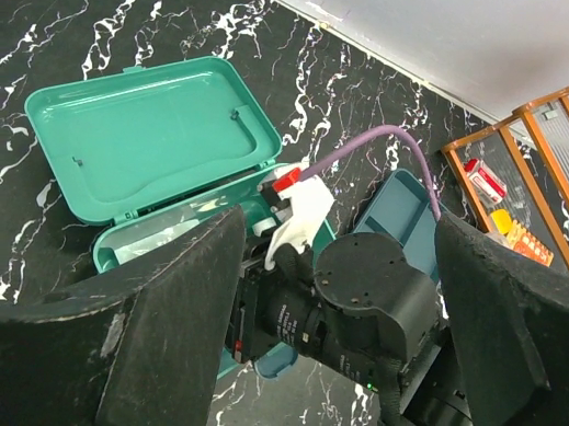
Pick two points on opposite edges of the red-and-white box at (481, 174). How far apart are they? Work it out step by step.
Physical size ~ 8.9 cm
Edge pixels: (471, 159), (500, 202)
Size in pixels = sqrt((500 - 471)**2 + (202 - 159)**2) = 52 px
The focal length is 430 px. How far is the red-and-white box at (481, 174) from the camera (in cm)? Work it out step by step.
Distance from the camera = focal length * physical size / size in pixels = 430 * 8.9 / 52 = 73.6 cm
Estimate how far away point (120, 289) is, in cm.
7.9
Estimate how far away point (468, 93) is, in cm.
84.7
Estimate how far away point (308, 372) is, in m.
0.526
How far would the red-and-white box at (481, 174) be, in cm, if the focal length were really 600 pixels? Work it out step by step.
Distance from the camera = focal length * physical size / size in pixels = 600 * 8.9 / 52 = 102.7 cm
